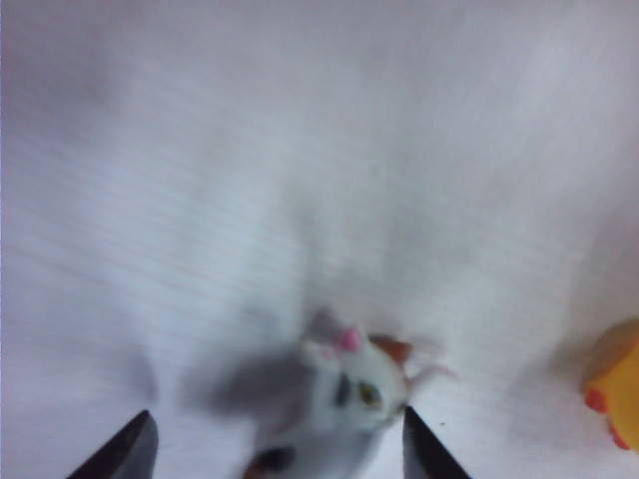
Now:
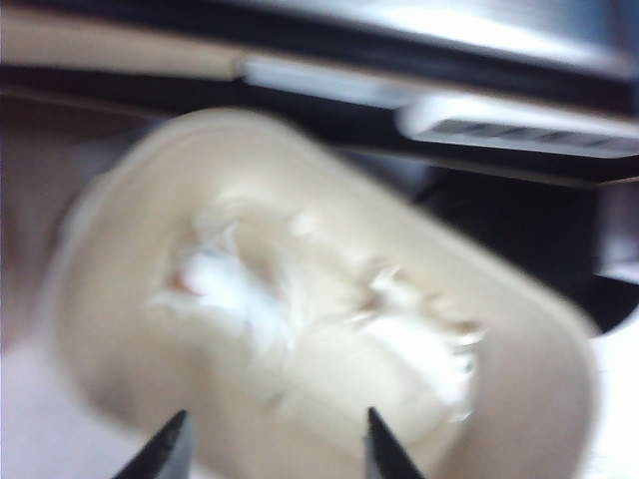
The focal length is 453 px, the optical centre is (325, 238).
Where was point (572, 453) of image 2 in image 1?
out of view
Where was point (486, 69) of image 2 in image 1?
out of view
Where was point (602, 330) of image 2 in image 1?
out of view
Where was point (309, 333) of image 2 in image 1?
out of view
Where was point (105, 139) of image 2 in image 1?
out of view
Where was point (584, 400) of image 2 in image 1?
out of view
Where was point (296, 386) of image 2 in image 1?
out of view
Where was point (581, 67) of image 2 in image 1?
out of view
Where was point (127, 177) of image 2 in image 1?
out of view
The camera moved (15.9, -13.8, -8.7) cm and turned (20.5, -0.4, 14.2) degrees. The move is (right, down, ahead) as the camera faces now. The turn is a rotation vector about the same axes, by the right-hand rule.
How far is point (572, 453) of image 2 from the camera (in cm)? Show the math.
Same point in image 1: out of view, so can't triangulate
Estimated depth ~ 16.1 cm
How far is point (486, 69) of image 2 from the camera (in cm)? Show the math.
Same point in image 1: out of view, so can't triangulate
Estimated depth ~ 9.7 cm
